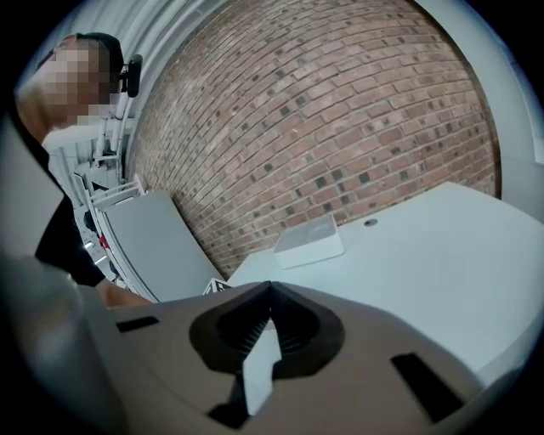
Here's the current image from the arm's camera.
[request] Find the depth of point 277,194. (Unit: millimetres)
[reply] The depth is 628 millimetres.
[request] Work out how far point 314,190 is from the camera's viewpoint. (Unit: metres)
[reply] Somewhere near 0.560 metres.
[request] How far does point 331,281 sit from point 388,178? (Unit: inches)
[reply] approx 19.0 inches
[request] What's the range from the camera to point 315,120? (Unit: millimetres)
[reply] 438 millimetres from the camera.
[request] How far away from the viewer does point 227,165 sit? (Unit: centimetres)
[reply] Roughly 65.3 centimetres from the viewpoint.
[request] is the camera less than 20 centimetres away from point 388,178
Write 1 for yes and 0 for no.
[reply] 0
